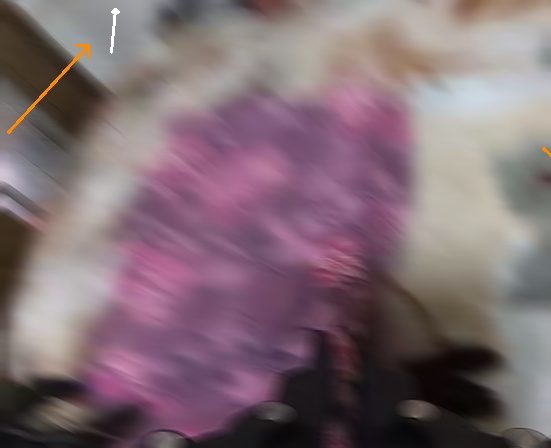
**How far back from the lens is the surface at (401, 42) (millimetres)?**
~268 millimeters.

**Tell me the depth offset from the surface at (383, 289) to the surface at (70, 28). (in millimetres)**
~754 millimeters.

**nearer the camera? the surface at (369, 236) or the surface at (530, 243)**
The surface at (530, 243).

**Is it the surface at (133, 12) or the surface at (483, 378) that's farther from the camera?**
The surface at (133, 12).

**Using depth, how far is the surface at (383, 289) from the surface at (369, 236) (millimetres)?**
~29 millimeters.

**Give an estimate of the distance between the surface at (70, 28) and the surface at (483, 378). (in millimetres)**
~1337 millimeters.

